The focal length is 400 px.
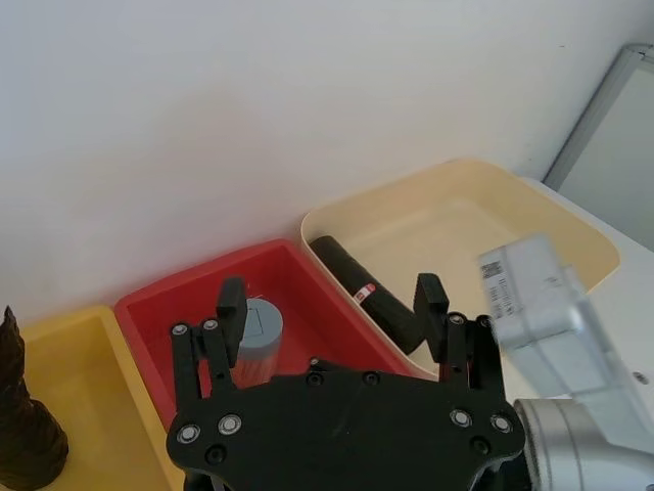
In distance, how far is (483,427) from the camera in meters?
0.10

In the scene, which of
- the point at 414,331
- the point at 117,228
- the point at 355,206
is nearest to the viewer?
the point at 117,228

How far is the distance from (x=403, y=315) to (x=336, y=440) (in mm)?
321

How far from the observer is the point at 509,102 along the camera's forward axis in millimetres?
583

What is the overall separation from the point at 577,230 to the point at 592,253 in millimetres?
34

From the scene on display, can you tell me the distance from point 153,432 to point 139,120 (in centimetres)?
22.6

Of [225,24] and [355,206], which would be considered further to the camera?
[355,206]

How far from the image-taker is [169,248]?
377 mm

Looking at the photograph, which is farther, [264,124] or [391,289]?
[391,289]

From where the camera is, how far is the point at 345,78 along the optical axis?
376mm

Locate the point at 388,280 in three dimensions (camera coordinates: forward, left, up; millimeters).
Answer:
(532, -83, -44)

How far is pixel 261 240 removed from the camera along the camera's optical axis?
0.45 m

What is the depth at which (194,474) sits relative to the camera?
99 mm

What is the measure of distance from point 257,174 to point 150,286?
0.484 feet

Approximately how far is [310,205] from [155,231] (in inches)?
6.94

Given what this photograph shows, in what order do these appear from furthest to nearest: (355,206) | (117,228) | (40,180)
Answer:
(355,206) → (117,228) → (40,180)

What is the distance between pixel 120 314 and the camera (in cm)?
35.4

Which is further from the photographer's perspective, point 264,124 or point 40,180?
point 264,124

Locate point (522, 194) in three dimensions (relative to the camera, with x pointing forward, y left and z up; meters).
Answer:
(0.572, -0.281, 0.075)

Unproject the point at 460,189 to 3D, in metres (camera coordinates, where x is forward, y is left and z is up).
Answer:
(0.628, -0.210, 0.090)

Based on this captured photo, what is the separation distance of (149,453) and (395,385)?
0.29m

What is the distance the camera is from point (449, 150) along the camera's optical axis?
571mm

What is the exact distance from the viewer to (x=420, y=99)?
462 millimetres
